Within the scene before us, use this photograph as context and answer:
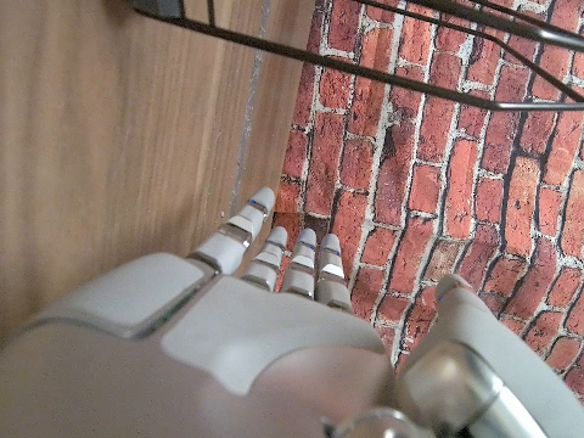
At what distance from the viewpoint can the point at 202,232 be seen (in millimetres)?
239

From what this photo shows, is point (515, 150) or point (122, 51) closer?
point (122, 51)

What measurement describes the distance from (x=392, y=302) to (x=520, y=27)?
572mm

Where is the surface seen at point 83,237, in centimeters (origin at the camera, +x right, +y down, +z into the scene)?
(-8.2, 0.7, 12.5)

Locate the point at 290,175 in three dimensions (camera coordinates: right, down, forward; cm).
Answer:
(0.1, -7.7, 53.9)

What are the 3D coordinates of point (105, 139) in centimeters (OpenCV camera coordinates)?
(-7.3, -2.9, 12.4)

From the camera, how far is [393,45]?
19.26 inches

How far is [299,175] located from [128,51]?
0.419 m

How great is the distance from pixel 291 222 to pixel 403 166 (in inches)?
9.52

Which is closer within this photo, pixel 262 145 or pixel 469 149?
pixel 262 145

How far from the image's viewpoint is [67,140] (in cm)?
10.9

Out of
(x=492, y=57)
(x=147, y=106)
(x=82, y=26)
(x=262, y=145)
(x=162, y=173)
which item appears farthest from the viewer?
(x=492, y=57)

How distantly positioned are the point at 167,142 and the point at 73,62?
2.37 inches

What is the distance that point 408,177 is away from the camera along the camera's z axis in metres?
0.500

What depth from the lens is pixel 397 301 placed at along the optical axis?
57.6 centimetres

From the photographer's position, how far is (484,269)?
510 mm

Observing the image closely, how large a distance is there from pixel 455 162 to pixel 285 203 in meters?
0.344

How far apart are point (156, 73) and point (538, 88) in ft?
2.163

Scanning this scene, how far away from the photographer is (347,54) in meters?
0.502

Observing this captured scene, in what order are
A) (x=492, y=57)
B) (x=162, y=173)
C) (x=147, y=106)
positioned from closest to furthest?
(x=147, y=106)
(x=162, y=173)
(x=492, y=57)

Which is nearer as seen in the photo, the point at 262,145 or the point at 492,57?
the point at 262,145

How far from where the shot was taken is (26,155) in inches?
3.83

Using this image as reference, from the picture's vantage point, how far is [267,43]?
4.16 inches
